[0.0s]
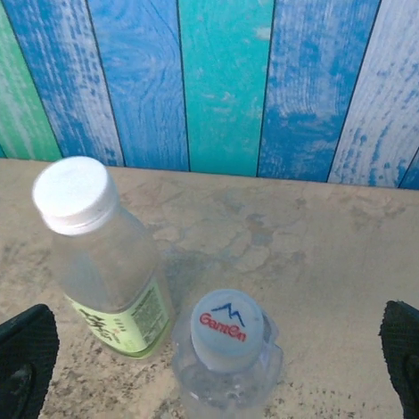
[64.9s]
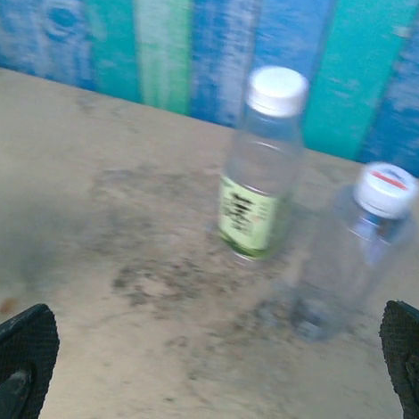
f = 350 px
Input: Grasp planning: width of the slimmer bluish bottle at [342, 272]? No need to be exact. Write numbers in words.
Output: Five centimetres
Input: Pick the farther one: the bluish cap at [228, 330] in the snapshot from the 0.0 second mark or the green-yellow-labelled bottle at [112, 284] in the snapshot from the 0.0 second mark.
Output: The green-yellow-labelled bottle
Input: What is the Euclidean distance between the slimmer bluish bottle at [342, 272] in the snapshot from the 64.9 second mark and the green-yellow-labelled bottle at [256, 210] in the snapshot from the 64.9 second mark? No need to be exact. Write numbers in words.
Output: Nine centimetres
